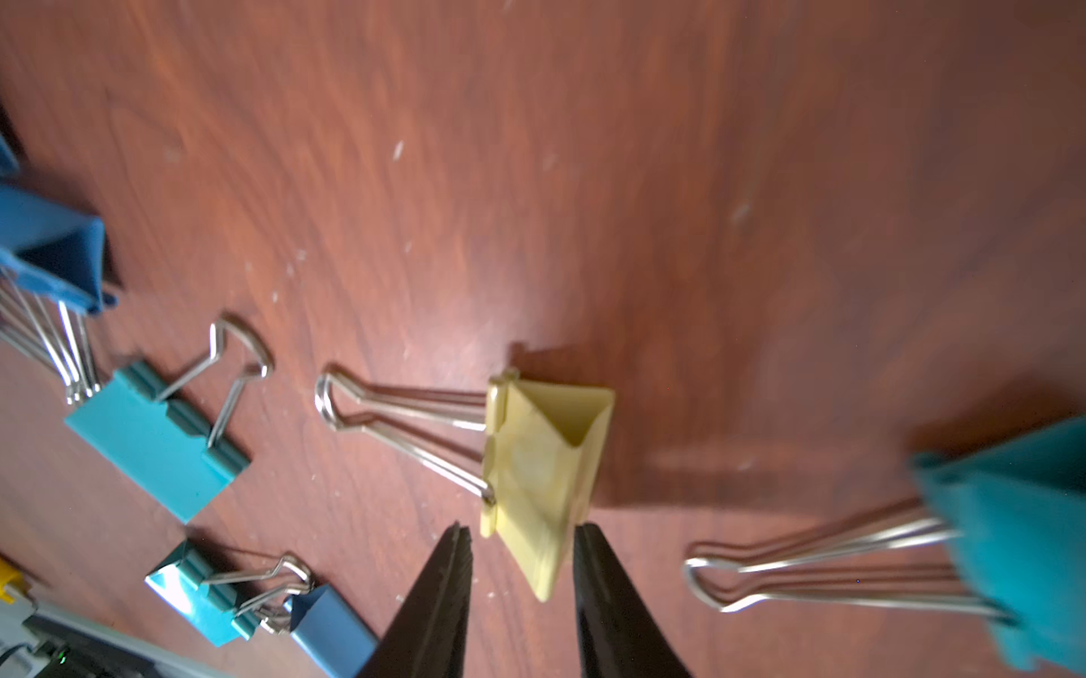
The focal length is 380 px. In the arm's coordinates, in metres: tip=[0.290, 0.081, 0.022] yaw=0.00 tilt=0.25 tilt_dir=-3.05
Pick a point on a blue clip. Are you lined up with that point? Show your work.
Blue clip: at (145, 429)
Spot straight below the gripper: (528, 550)
Offset right in the picture ≈ -0.137 m
Offset up in the picture ≈ 0.002 m
Picture right, in the arm's axes = (cos(yaw), sin(yaw)) = (cos(0.00), sin(0.00)) = (1.000, 0.000)
Picture up, in the arm's axes = (-sin(yaw), cos(yaw)) = (0.000, 1.000)
Move = offset right × picture right + offset up × picture up = -0.137 × (1.000, 0.000) + 0.002 × (0.000, 1.000) = (-0.137, 0.002) m
Target = tip + move = (0.290, 0.081) + (-0.137, 0.002) = (0.153, 0.083) m
Distance to move = √((-0.137)² + 0.002²) = 0.137 m
Lined up (within 0.02 m)? 0.137 ≥ 0.02, so no
